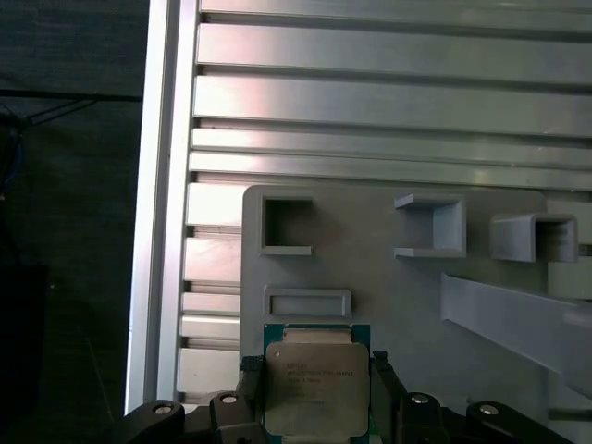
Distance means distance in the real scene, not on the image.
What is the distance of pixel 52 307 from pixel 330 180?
1.162m

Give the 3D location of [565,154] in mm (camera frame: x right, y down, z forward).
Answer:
(200, -53, 268)

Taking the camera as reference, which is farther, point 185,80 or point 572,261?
point 185,80

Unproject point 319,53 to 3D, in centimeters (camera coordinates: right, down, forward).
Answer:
(1.9, -12.8, 27.0)

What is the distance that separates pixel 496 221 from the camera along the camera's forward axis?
256 millimetres

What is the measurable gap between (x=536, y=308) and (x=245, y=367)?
12.8 centimetres

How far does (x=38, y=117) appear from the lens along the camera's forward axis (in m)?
1.023

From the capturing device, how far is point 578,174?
267 mm

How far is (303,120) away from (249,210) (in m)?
0.077

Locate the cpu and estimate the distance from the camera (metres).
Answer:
[314,388], 0.148 metres

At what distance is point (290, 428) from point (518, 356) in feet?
0.638

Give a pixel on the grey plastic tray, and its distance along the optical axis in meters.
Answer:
(370, 277), 0.257 meters

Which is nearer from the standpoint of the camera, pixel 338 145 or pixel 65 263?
pixel 338 145

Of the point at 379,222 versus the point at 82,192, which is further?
the point at 82,192

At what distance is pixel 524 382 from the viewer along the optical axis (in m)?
0.257

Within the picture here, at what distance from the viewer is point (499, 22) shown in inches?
10.67

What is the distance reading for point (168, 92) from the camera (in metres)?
0.271

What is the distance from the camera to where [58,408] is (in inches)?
42.84

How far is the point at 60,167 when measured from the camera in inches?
44.40
